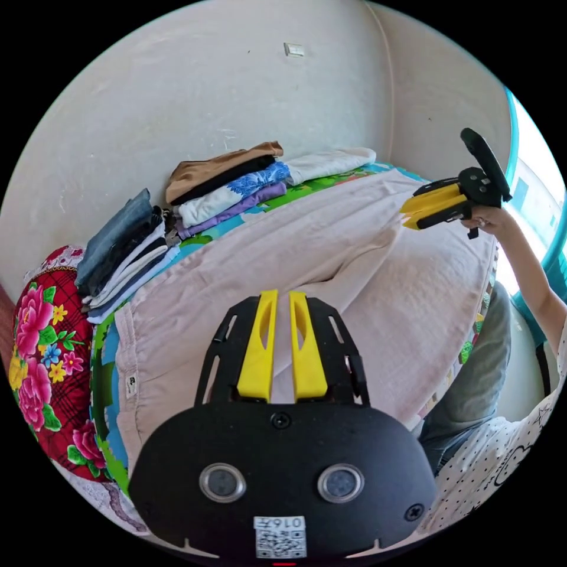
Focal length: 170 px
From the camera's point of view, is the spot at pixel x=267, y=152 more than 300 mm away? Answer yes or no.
yes

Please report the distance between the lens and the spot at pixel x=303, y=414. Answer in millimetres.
47 mm

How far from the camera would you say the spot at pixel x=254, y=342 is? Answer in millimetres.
81 mm

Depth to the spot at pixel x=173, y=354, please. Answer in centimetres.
24.5 cm

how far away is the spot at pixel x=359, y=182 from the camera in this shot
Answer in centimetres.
51.0 cm

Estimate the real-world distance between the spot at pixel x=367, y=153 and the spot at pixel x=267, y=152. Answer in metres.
0.507 m

